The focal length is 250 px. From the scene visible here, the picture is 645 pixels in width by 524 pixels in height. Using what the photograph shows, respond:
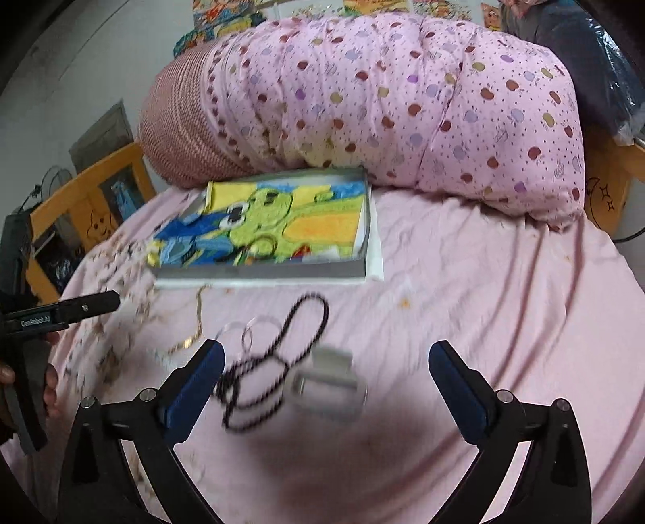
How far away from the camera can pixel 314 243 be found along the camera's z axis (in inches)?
13.46

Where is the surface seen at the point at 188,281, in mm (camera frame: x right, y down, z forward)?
(-203, 14, 331)

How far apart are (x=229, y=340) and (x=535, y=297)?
1.092ft

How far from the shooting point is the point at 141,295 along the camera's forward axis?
1.070 ft

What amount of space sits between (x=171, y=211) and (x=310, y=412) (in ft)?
1.873

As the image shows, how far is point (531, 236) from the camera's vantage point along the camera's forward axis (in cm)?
26.1

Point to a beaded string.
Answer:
(274, 362)

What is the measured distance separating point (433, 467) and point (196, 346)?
0.258 metres

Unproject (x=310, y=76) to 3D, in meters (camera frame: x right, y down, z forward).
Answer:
(-0.022, -0.306, 0.299)

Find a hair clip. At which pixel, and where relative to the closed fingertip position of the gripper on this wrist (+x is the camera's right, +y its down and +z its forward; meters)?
(326,379), offset (0.000, 0.046, 0.048)

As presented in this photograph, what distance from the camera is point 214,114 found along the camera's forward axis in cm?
37.6

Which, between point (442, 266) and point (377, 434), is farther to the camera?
point (442, 266)

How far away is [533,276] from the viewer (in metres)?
0.209

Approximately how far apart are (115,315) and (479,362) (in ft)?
1.606

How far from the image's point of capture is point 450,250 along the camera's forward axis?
0.293 m

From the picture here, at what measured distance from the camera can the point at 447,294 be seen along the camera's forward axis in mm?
241

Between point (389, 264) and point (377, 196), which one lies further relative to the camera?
point (377, 196)

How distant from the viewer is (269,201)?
0.451 metres

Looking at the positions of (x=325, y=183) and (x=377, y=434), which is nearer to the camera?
(x=377, y=434)
